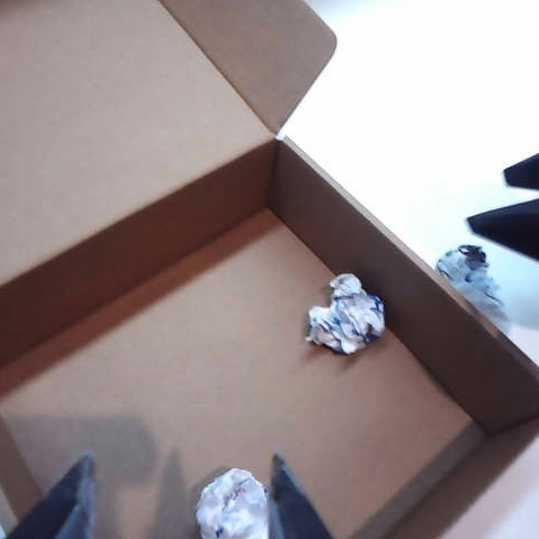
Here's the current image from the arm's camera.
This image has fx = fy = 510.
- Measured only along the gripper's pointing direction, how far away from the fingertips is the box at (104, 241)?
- Approx. 15.9 centimetres.
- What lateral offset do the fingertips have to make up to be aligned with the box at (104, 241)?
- That's 5.5 centimetres left.
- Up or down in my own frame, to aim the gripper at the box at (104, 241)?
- Go down.
